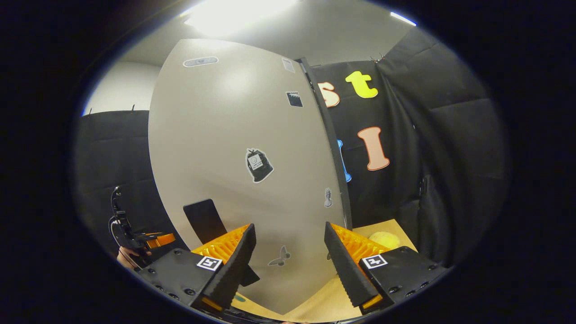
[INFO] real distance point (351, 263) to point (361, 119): 942 mm
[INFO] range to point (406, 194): 699 mm
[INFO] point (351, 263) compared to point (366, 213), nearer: Point (351, 263)
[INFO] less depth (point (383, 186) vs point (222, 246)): Point (222, 246)
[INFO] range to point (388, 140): 763 mm
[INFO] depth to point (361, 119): 798 mm
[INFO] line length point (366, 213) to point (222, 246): 979 mm
